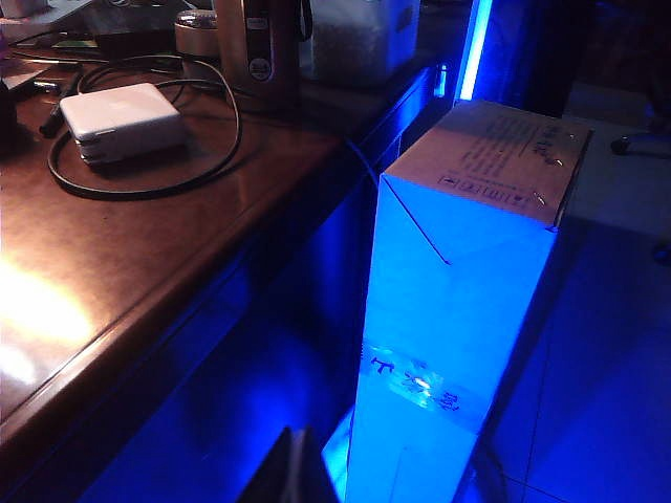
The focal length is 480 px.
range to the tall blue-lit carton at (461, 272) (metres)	0.325
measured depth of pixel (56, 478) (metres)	0.210
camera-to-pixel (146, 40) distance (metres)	0.562
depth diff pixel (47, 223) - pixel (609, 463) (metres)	-0.700
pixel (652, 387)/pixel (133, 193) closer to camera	pixel (133, 193)
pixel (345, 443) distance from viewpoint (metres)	0.900
